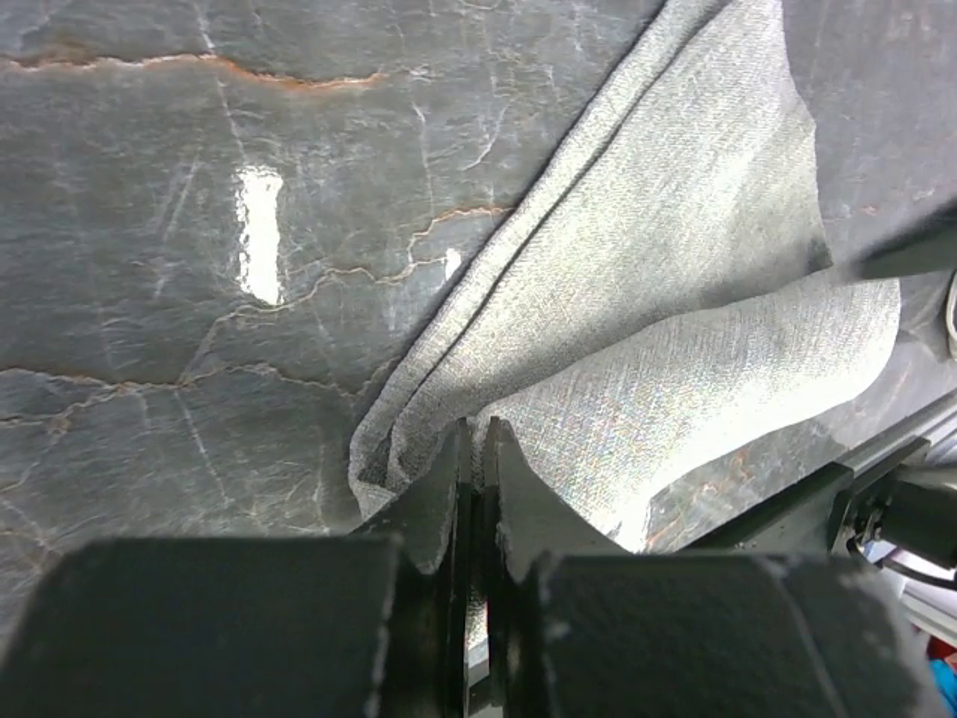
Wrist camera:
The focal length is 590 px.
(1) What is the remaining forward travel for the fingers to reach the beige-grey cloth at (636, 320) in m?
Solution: Around 0.059 m.
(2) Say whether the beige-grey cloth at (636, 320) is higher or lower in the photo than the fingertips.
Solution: Higher.
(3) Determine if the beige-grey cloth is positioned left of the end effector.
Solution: No.
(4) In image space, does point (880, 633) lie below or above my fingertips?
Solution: Below.
